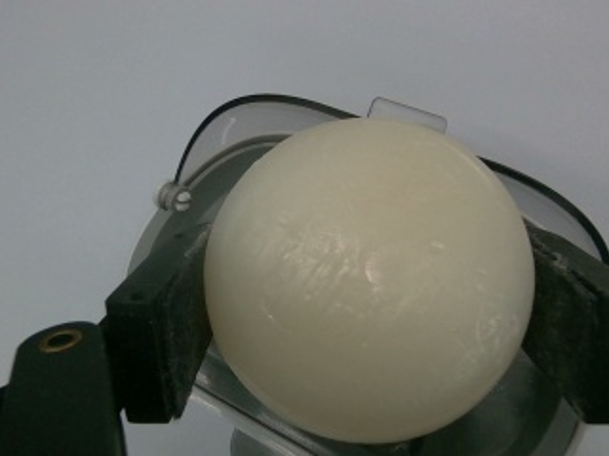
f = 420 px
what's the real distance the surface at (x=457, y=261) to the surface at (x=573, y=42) about 156 mm
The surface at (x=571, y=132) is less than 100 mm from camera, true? no
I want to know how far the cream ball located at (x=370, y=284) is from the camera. about 71 mm
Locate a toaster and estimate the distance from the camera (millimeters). not found
